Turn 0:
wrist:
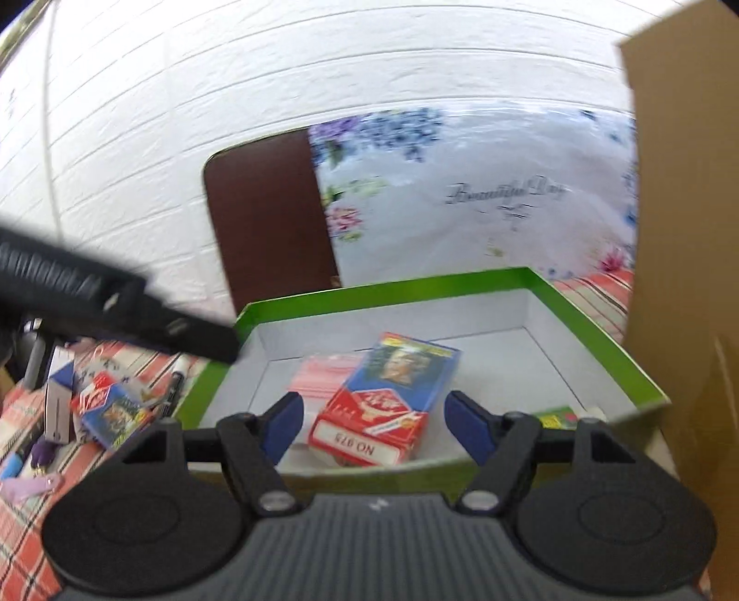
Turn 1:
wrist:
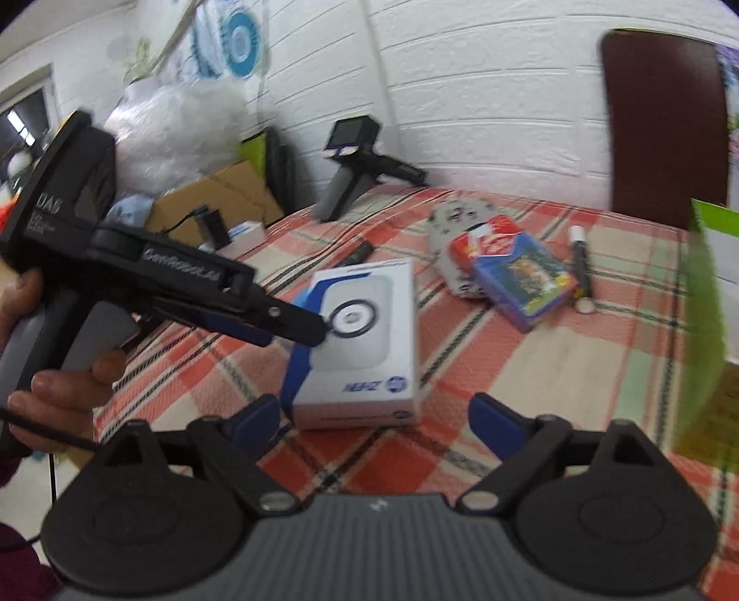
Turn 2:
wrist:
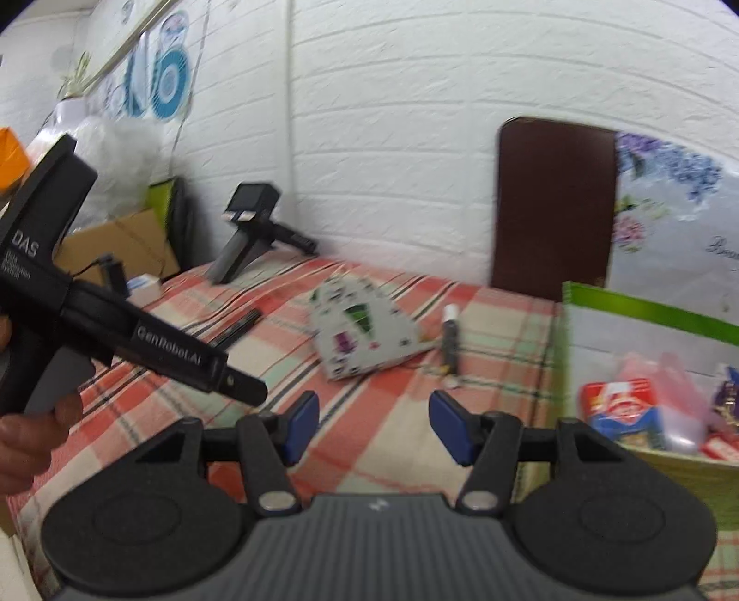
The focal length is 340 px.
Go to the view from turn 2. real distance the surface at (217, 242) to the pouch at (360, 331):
0.61 m.
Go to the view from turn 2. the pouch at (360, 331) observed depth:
0.31 m.
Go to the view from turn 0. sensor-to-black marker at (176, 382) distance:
0.32 m.
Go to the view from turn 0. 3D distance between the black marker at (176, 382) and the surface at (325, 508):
0.34 m.
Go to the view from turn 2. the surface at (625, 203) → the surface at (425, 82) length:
0.33 m.
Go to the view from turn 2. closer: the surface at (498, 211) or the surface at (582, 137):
The surface at (582, 137).
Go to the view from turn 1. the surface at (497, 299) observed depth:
0.23 m.
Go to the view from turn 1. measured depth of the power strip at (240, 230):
0.48 m.
